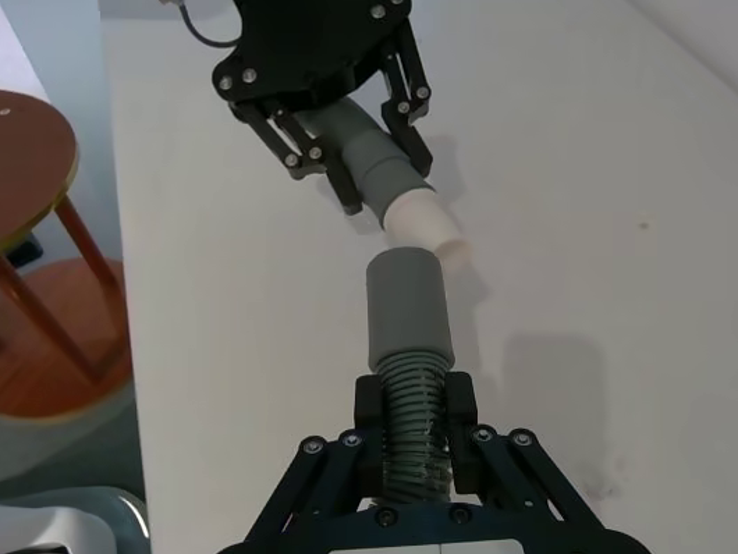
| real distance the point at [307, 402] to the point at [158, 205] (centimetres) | 17.3 |
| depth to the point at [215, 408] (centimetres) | 28.4 |
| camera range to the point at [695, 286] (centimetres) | 32.5 |
